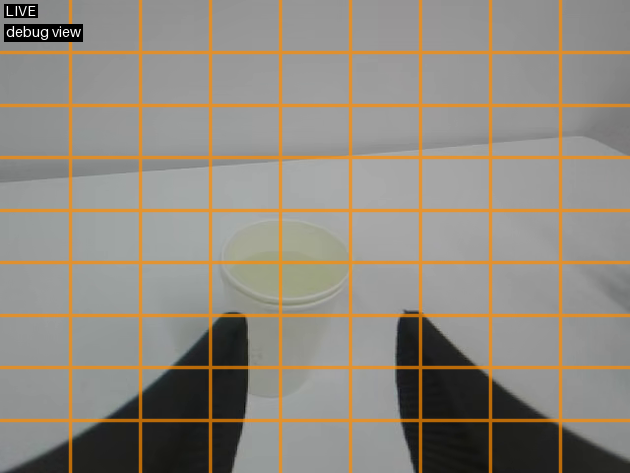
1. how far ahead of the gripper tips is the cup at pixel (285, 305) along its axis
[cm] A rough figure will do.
About 10 centimetres.
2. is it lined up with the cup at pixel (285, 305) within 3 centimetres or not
No.
